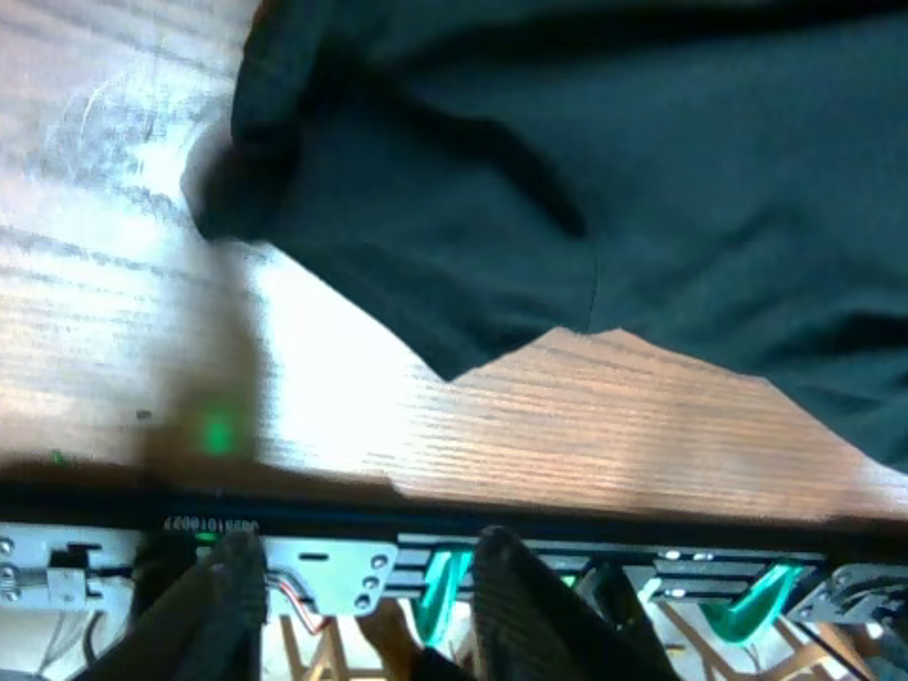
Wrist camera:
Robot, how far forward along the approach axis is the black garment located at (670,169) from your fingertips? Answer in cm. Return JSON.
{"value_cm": 17.2}
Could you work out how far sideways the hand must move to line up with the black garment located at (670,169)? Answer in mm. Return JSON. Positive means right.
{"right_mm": 117}
